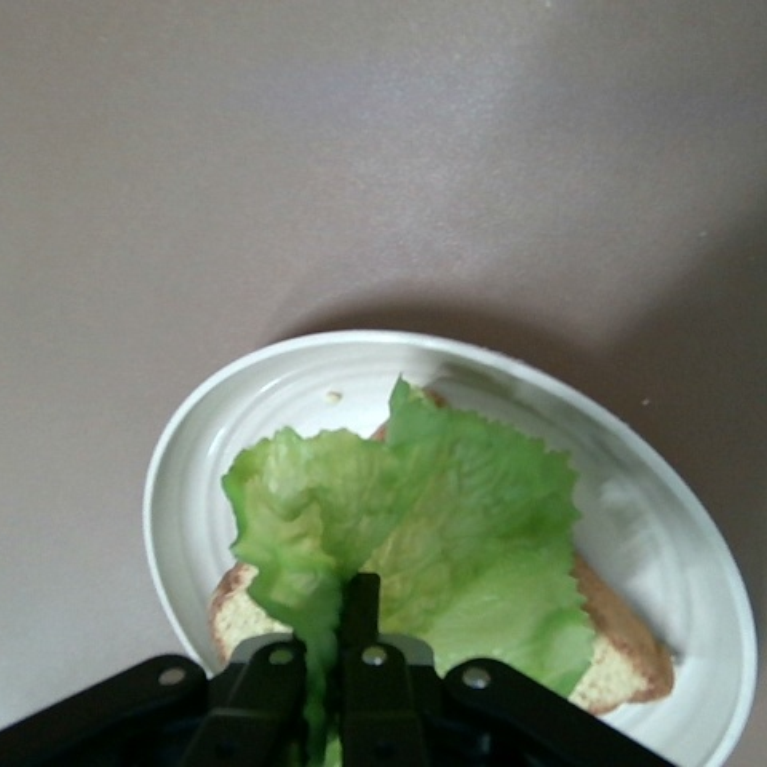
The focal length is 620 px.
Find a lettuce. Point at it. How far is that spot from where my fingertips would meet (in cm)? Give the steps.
Where the fingertips would meet: at (346, 611), depth ≈ 16.4 cm
Lettuce: at (453, 507), depth ≈ 15.0 cm
Forward = object depth - fingertip depth = 15.0 - 16.4 = -1.4 cm
Right of the fingertips ≈ 2.7 cm
Down from the fingertips ≈ -3.0 cm
Total distance = sqrt(forward^2 + right^2 + down^2) = sqrt((-1.4)^2 + 2.7^2 + (-3.0)^2) = 4.3 cm
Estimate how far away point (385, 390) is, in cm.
18.6
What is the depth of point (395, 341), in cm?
16.0
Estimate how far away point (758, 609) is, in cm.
18.3
